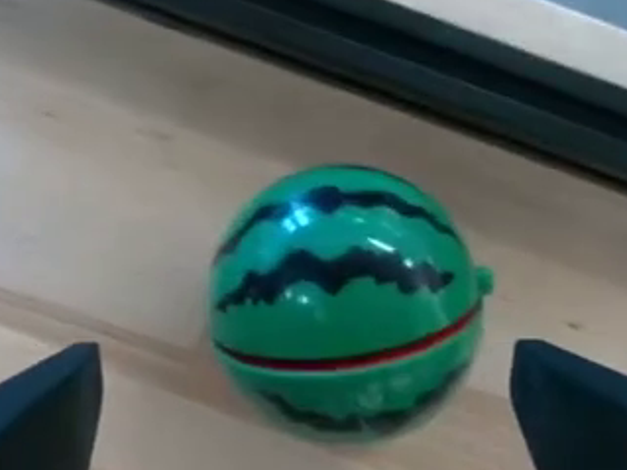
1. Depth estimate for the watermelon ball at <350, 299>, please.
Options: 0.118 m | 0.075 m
0.118 m
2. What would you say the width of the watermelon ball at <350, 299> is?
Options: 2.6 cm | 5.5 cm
5.5 cm
